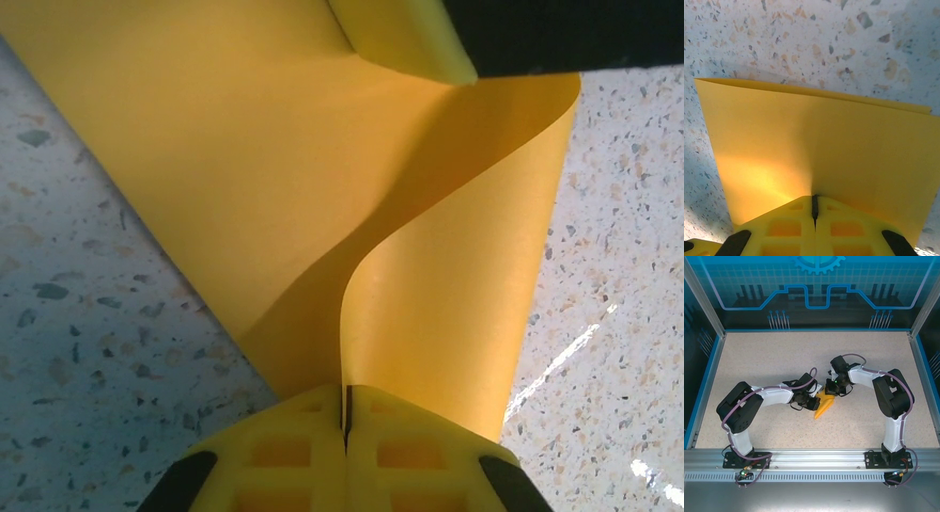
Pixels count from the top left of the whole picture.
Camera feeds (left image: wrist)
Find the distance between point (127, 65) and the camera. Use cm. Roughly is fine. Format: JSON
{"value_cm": 7}
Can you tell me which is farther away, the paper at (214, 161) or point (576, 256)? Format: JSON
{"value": "point (576, 256)"}
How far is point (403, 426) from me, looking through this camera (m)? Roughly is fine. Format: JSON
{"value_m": 0.07}
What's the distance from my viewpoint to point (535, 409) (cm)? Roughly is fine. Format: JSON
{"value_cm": 12}
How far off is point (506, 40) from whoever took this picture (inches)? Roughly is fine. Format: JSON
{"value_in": 2}
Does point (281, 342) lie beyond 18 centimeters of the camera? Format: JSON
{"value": false}
